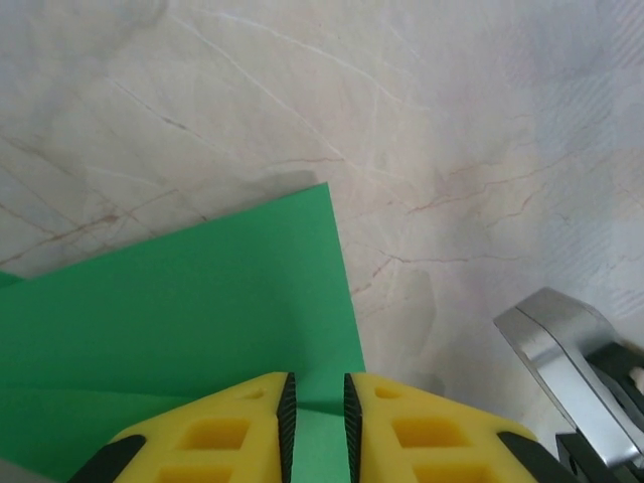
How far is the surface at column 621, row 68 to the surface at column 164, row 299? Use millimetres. Roughly 310 mm.
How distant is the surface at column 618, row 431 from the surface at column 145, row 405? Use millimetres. Roughly 116 mm.
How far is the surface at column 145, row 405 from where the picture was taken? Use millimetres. Roughly 82 mm.
